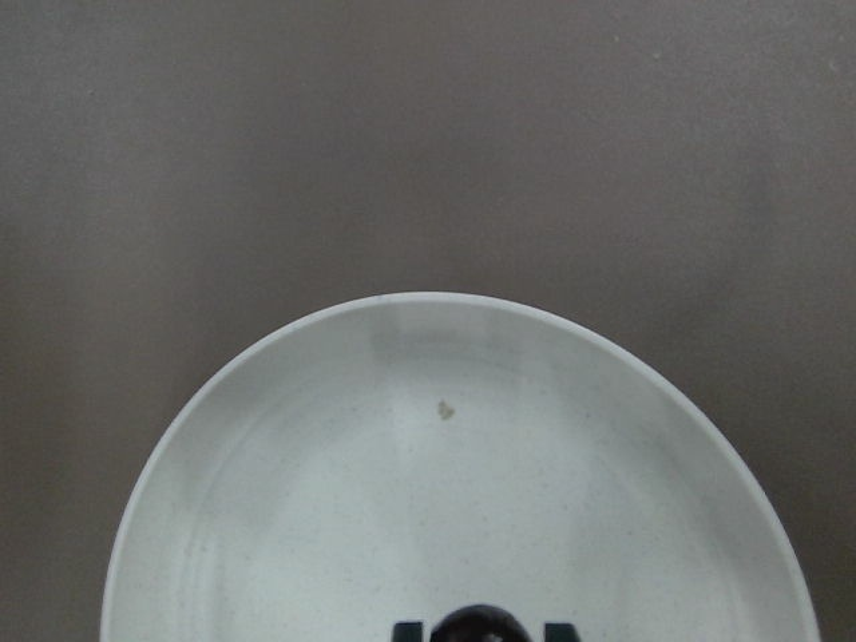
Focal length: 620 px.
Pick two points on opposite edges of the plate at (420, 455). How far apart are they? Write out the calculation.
Real size: about 17.3 cm
Opposite edges: (145, 467), (745, 467)
Apparent size = 745 - 145 = 600 px
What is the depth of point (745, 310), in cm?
18.7
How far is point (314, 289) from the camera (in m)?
0.222
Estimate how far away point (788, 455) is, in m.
0.178
